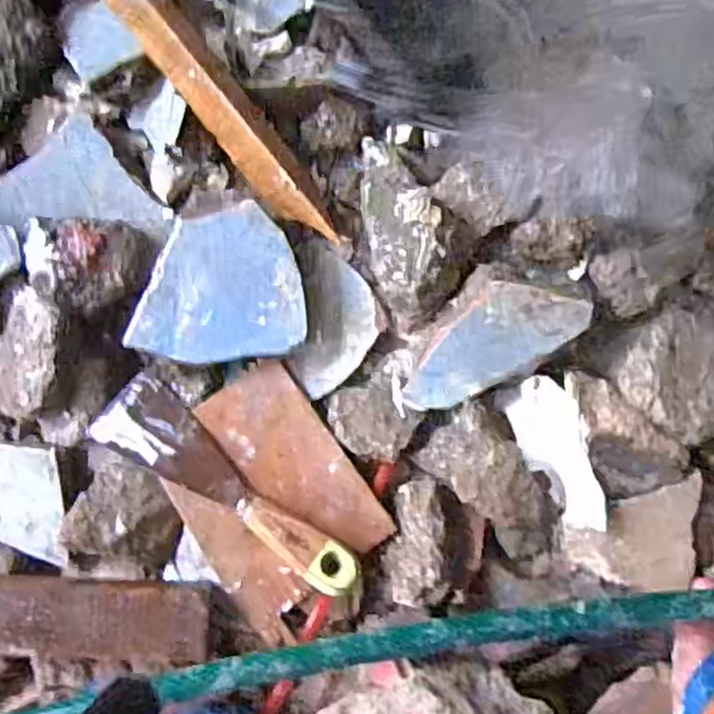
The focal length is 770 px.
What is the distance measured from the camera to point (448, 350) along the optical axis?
0.532 m

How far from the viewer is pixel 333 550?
0.509 meters

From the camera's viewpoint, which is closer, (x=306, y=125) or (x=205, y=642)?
(x=205, y=642)

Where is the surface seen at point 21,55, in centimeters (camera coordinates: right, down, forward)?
(-24.0, -21.6, 52.0)

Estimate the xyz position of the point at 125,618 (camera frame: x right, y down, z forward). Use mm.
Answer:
(-150, 168, 495)

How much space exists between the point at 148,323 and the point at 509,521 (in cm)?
27.9

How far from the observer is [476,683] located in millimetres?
503

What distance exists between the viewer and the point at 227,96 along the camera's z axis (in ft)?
1.730

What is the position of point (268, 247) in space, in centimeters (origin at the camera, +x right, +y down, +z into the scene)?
(-6.3, -7.7, 53.0)

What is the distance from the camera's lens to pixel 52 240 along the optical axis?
51.4 centimetres

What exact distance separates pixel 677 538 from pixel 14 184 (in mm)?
517

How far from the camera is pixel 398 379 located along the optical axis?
550 mm

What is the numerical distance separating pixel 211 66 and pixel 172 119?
0.161 feet

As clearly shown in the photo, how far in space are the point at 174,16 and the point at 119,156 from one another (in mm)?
107

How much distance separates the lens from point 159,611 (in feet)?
1.631

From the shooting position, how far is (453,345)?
530mm

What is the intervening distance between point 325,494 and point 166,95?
1.011ft

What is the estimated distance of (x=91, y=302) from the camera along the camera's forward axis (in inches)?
20.70

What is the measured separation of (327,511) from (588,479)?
174 millimetres
